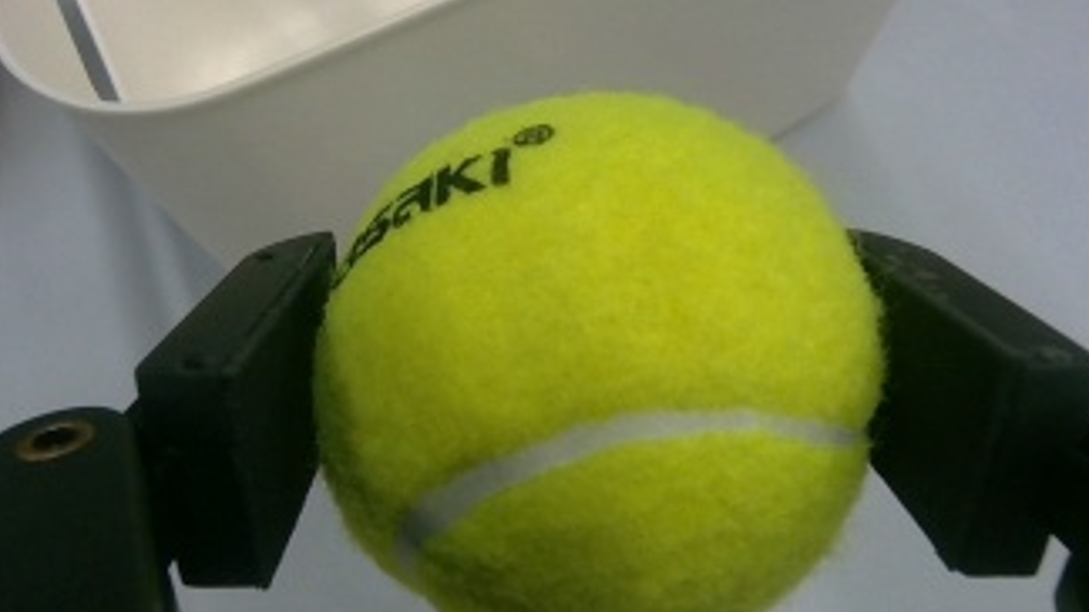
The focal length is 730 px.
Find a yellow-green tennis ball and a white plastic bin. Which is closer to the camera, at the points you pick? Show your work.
Yellow-green tennis ball: at (596, 374), depth ≈ 6.7 cm
White plastic bin: at (267, 35), depth ≈ 31.6 cm
Comparison: 6.7 < 31.6
Closer to the camera: yellow-green tennis ball
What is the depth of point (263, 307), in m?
0.082
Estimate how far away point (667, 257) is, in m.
0.071
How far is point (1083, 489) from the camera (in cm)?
7.0
